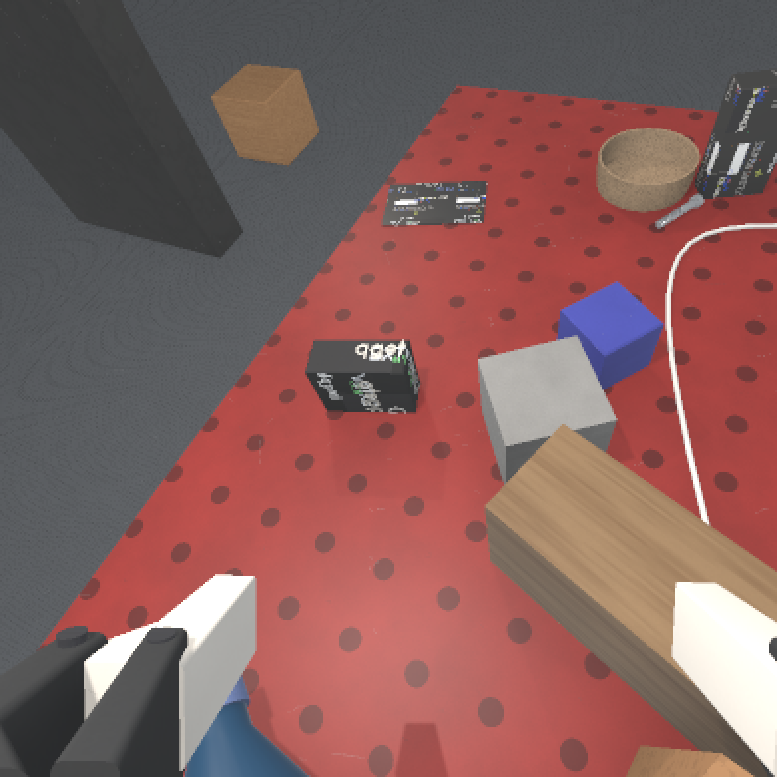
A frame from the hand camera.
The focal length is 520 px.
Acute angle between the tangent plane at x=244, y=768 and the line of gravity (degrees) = 46
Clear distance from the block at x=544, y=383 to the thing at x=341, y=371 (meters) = 0.042
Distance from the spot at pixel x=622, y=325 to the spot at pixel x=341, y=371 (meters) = 0.163
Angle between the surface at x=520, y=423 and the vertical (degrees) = 90
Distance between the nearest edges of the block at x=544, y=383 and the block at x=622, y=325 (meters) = 0.012
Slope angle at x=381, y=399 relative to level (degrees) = 90
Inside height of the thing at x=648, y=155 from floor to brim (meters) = 0.022
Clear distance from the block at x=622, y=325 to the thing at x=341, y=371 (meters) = 0.091
